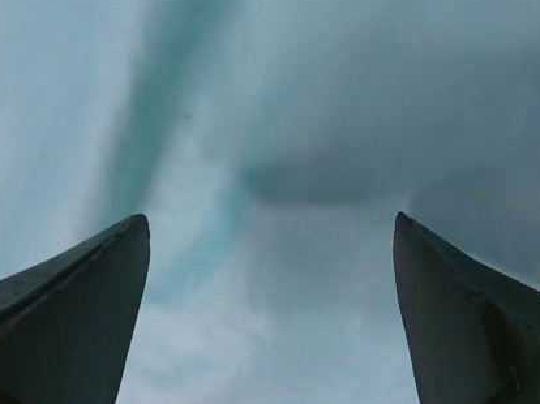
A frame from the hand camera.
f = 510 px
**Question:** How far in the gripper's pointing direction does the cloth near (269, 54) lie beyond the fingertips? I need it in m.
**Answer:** about 0.040 m

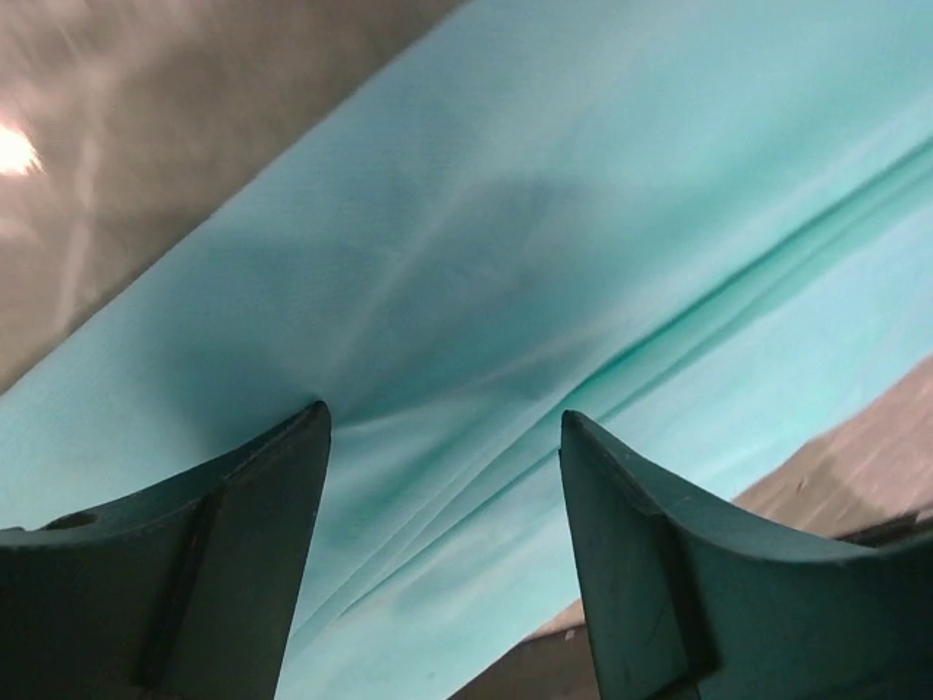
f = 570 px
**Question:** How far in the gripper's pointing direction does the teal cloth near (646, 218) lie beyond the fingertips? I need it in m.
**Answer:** about 0.048 m

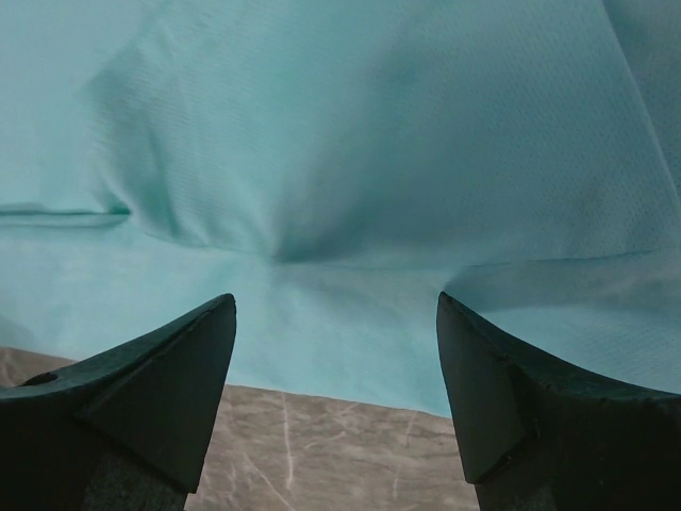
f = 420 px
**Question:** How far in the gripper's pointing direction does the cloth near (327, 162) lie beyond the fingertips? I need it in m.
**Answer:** about 0.036 m

